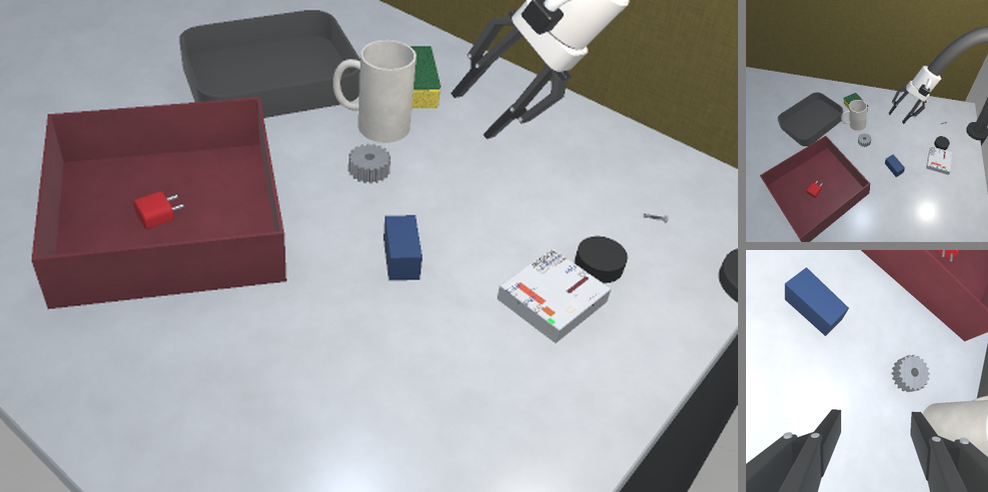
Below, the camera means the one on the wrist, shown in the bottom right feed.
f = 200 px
The distance between the lens and the gear at x=905, y=375 is 29.0cm.
Of the point at x=975, y=394 and the point at x=759, y=335, the lower depth value goes to the point at x=759, y=335.
The direct distance between the point at x=843, y=487 and the mug at x=975, y=426 works out to 17.3cm.
The actual distance between the point at x=975, y=394 and the block at x=815, y=301 is close to 31.1cm.
The depth of the point at x=945, y=278 exceeds that of the block at x=815, y=301 by 4.9cm.
The depth gap between the point at x=843, y=487 and the farther point at x=828, y=252 is 5.5cm.
The additional distance from the camera to the point at x=840, y=264, beyond the mug at x=975, y=426, is 9.4cm.
The photo places the point at x=970, y=298 at a depth of 29.9cm.
